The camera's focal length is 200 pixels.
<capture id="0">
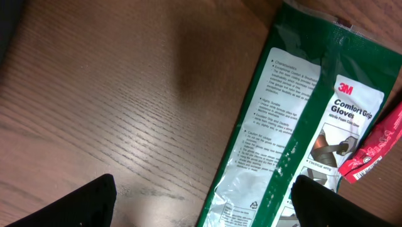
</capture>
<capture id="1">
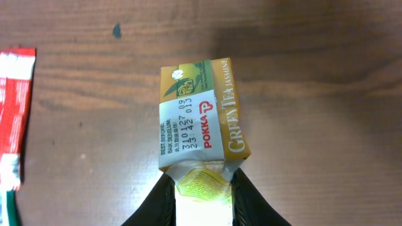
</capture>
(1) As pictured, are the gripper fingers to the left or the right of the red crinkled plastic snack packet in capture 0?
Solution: left
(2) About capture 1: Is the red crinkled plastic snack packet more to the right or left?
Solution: left
